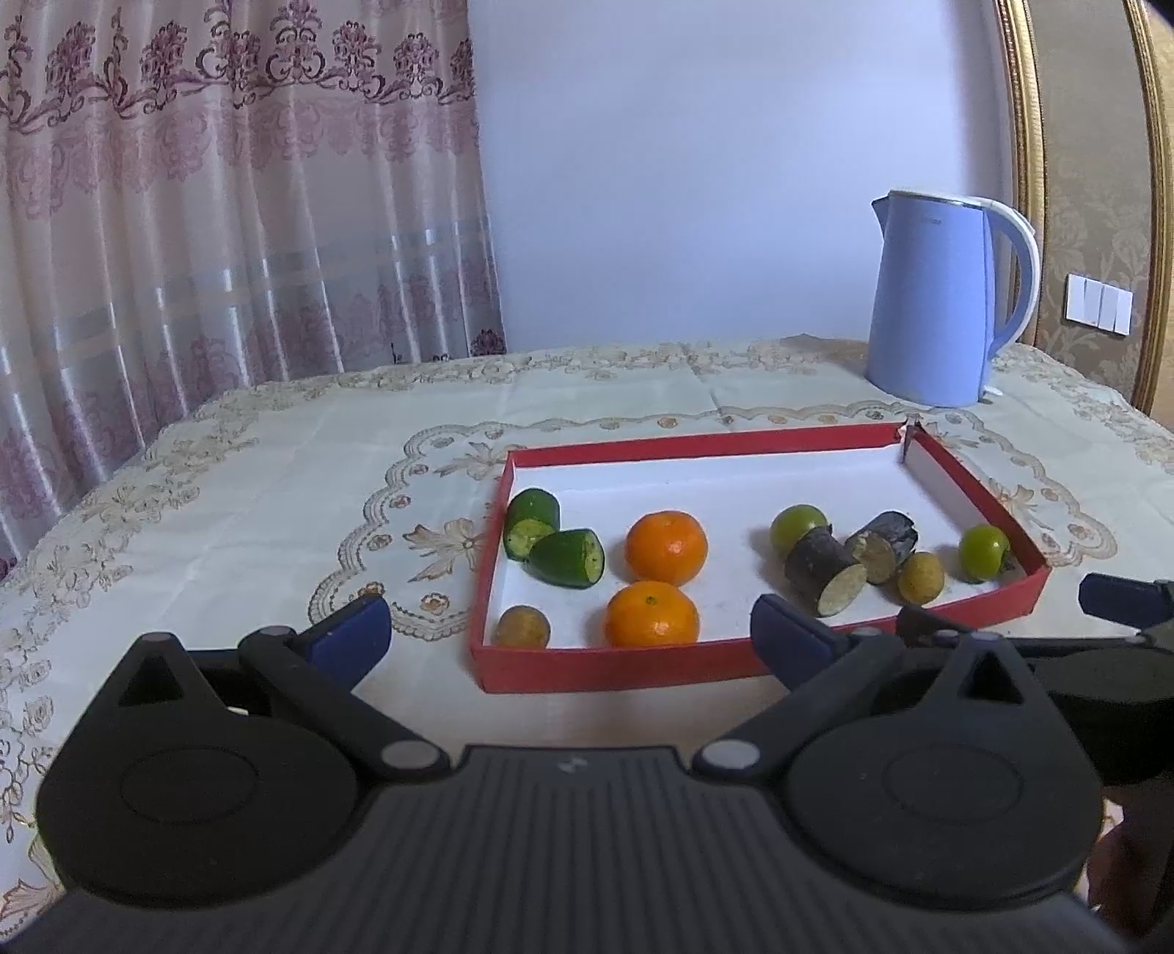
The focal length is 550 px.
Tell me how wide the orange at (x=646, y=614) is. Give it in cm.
4.2 cm

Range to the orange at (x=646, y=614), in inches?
9.1 in

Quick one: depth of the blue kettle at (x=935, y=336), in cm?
47.4 cm

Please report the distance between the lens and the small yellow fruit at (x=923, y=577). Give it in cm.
24.2 cm

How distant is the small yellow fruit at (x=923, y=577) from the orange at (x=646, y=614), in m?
0.154 m

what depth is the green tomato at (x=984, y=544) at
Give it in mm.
250 mm

